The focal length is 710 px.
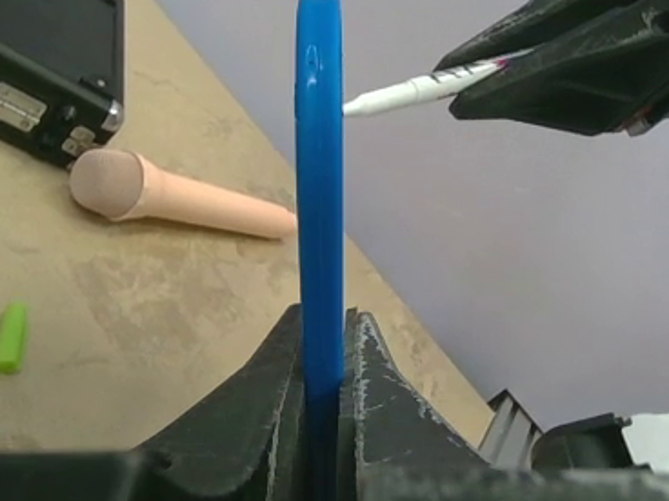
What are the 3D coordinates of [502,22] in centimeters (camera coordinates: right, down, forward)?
(6.3, -8.6, 25.9)

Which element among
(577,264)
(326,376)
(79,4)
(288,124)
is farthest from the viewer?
(288,124)

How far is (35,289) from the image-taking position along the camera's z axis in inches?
16.36

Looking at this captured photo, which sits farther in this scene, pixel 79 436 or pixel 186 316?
pixel 186 316

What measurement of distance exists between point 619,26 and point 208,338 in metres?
0.345

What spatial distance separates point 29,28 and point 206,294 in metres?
0.219

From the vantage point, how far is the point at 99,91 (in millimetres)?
481

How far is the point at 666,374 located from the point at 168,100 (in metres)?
0.572

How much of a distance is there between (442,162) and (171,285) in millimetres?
377

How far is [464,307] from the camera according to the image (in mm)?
787

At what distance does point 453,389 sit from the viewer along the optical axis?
728mm

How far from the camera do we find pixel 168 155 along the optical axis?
62.2 cm

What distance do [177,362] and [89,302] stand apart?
6.6cm

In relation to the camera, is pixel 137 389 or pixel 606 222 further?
pixel 606 222

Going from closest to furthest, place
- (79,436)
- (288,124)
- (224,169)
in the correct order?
1. (79,436)
2. (224,169)
3. (288,124)

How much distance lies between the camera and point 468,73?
257mm

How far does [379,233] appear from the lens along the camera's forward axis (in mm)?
815

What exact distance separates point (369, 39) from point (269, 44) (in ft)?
0.417

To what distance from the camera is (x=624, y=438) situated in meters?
0.469

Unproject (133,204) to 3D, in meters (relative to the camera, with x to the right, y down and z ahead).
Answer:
(-0.136, -0.032, 0.487)

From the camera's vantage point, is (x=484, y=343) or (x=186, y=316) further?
(x=484, y=343)

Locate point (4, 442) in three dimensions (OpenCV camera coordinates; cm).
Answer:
(-15.4, 8.9, 34.2)

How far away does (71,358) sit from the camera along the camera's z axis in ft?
1.319
